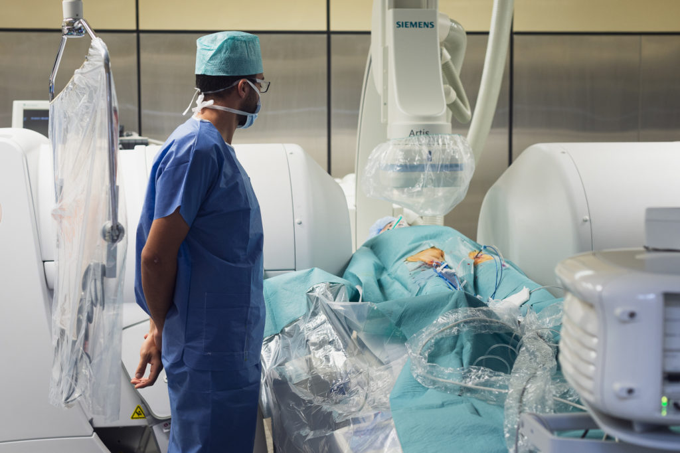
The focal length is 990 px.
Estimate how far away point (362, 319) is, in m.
3.000
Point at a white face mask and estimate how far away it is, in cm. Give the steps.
Location: (226, 109)
Opposite edges: (190, 102), (259, 109)
Size in the image = √((259 - 190)² + (109 - 102)²) = 69 px
Real size ≈ 20.6 cm
Depth = focal length × real size / size in the image = 990 × 20.6 / 69 = 295.6 cm
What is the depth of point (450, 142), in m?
3.338
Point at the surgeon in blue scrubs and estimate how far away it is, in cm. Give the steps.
Location: (206, 260)
Opposite edges: (200, 450), (214, 35)
Size in the image = √((214 - 200)² + (450 - 35)²) = 415 px
Real size ≈ 115.9 cm
Depth = focal length × real size / size in the image = 990 × 115.9 / 415 = 276.5 cm
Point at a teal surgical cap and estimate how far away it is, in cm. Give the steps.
Location: (228, 54)
Opposite edges: (196, 54), (260, 54)
Size in the image = 260 - 196 = 64 px
Real size ≈ 19.0 cm
Depth = focal length × real size / size in the image = 990 × 19.0 / 64 = 293.9 cm
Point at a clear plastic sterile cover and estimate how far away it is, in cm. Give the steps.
Location: (84, 248)
Opposite edges: (92, 40), (92, 414)
Size in the image = 414 - 40 = 374 px
Real size ≈ 100.4 cm
Depth = focal length × real size / size in the image = 990 × 100.4 / 374 = 265.8 cm
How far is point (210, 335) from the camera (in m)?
2.746
